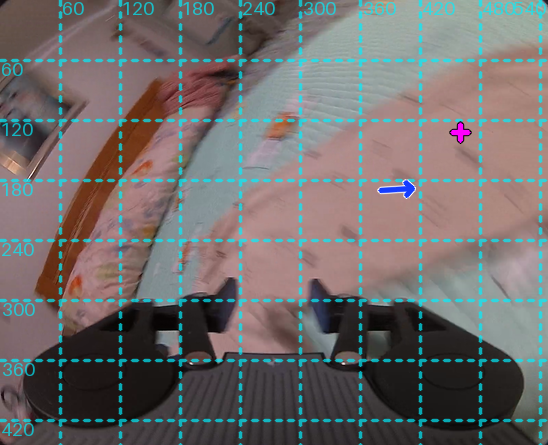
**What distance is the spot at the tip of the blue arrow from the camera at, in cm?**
About 17.3 centimetres

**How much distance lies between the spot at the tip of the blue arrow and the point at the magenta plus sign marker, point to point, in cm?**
About 6.3 centimetres

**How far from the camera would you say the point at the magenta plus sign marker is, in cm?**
About 15.1 centimetres

